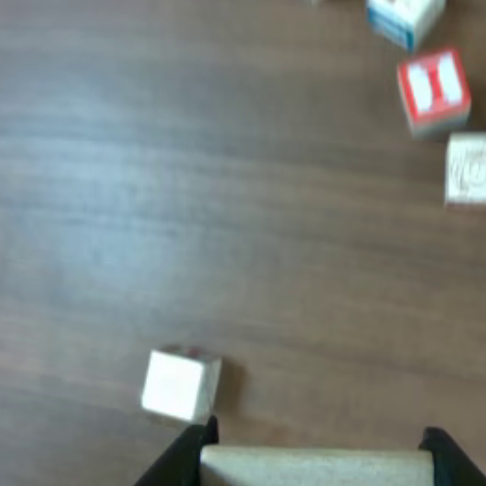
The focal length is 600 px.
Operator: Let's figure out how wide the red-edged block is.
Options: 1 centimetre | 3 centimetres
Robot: 3 centimetres
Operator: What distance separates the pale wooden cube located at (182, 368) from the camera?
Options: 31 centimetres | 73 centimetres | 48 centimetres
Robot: 31 centimetres
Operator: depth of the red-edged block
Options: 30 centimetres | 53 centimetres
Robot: 30 centimetres
